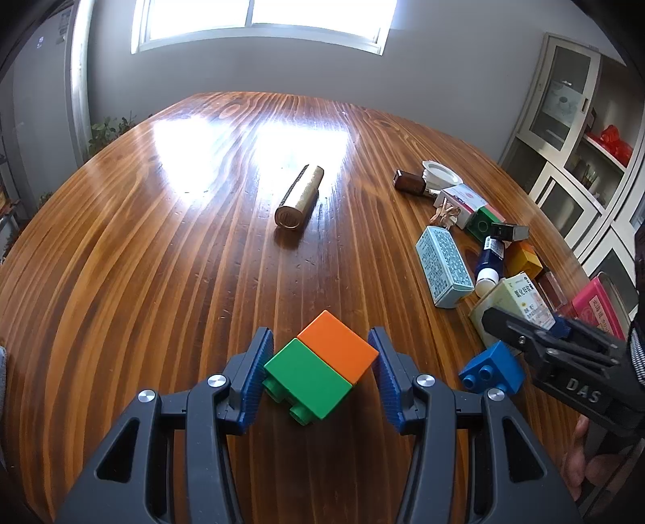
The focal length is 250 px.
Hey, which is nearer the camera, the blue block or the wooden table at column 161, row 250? the blue block
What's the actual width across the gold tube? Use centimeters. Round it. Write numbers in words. two centimetres
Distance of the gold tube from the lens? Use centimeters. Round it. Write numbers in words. nineteen centimetres
